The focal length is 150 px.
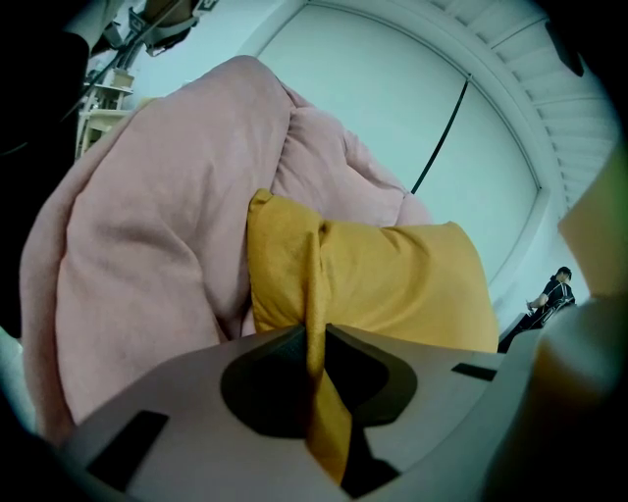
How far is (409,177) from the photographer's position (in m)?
0.981

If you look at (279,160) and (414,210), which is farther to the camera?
(414,210)

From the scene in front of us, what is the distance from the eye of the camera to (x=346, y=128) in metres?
0.234

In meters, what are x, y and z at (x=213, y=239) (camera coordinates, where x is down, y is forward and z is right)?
(-0.009, 0.091, -0.069)

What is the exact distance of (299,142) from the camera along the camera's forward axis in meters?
0.201

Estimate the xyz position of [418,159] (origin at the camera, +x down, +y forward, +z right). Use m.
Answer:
(-0.741, 0.912, 0.832)

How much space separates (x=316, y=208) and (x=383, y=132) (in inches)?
46.04

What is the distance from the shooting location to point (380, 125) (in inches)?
33.61

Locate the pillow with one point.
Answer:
(392, 280)

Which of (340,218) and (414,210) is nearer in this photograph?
(340,218)

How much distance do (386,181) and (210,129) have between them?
0.347m

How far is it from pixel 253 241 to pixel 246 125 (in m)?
0.106

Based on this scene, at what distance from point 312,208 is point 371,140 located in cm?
111.3

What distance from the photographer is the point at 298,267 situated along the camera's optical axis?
0.113 meters

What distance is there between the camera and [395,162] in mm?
951

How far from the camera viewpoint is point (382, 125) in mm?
851

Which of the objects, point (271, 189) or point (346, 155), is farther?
point (346, 155)

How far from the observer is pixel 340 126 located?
218 millimetres
